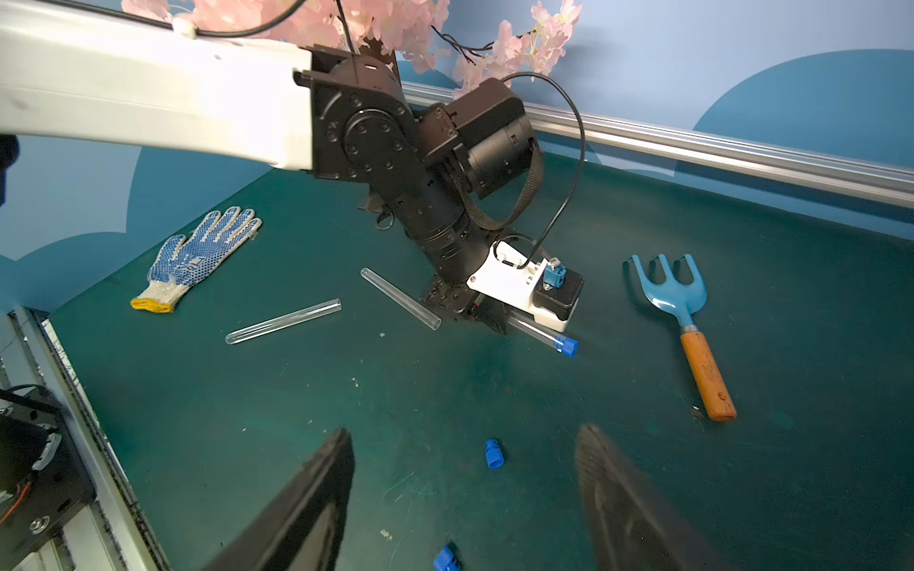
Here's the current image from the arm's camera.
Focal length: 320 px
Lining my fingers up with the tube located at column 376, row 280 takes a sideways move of 12.4 centimeters left.
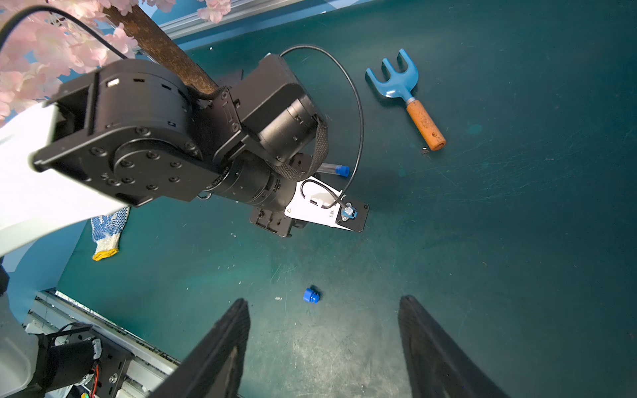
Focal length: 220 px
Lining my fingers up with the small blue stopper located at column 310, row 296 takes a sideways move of 1.4 centimeters left.
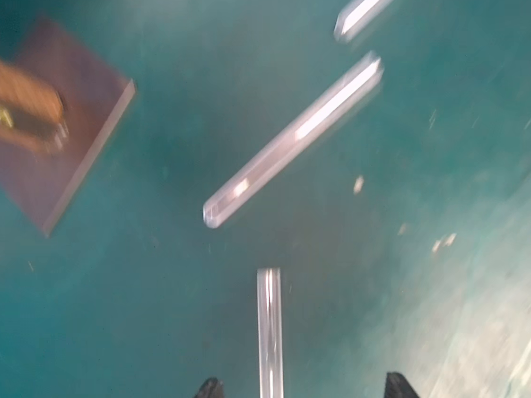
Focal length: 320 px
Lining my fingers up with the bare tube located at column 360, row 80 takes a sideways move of 3.8 centimeters right.
